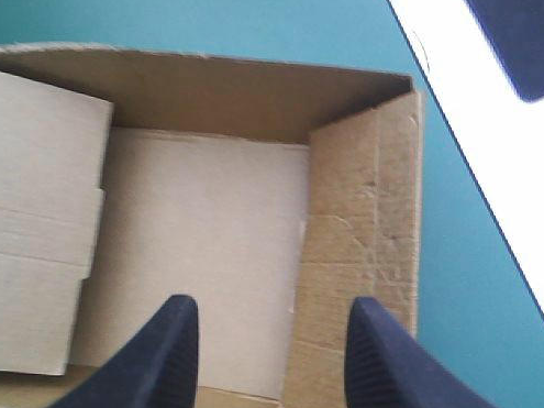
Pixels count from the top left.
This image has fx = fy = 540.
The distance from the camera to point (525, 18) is 39.4 centimeters.
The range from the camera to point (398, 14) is 41.1 centimeters.
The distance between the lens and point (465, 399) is 8.1 centimeters.
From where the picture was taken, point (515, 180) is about 37.0 centimeters away.
